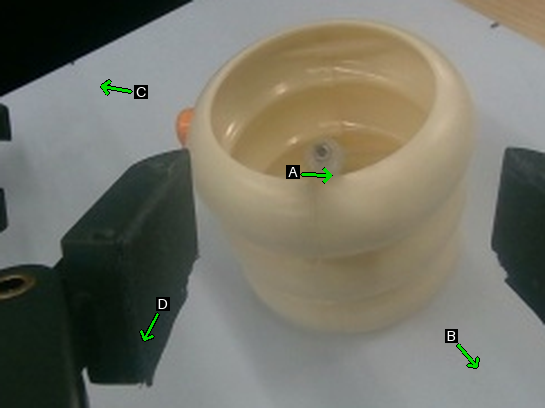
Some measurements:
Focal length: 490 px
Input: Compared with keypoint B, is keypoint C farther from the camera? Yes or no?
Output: Yes.
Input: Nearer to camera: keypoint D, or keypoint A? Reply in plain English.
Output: I'd say keypoint D.
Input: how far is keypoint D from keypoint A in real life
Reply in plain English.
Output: Estimated: 8.1 cm.
